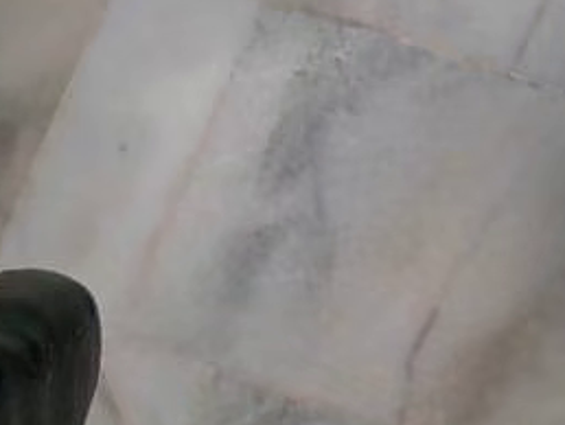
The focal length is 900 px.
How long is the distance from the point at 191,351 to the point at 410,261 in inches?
7.32

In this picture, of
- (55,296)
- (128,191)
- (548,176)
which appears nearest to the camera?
(55,296)

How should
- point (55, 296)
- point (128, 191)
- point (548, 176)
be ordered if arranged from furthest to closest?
point (128, 191) → point (548, 176) → point (55, 296)

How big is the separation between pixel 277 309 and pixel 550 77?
10.21 inches

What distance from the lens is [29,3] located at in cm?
70.5

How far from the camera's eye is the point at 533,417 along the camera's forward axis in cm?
62.8

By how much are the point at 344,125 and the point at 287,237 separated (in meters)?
0.093

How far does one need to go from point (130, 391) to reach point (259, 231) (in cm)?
17.0

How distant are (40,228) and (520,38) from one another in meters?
0.395

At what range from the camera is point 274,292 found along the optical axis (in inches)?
26.44

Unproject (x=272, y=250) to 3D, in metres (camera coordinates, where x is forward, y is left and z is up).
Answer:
(0.669, 0.006, -0.030)

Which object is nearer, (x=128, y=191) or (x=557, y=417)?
(x=557, y=417)

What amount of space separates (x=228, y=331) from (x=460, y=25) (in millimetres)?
284

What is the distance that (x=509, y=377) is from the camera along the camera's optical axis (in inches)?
24.82

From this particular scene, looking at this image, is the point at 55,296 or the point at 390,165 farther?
the point at 390,165

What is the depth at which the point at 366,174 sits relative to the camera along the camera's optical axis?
25.45 inches

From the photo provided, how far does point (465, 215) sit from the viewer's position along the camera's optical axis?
630mm

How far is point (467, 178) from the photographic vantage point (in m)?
0.628

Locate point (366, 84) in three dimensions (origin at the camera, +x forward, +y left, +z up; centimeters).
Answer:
(64.1, -6.1, 9.1)

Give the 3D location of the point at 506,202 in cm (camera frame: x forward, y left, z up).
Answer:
(62.2, -15.9, 0.6)

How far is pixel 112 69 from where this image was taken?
69.1 centimetres

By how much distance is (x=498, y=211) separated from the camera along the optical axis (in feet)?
2.048
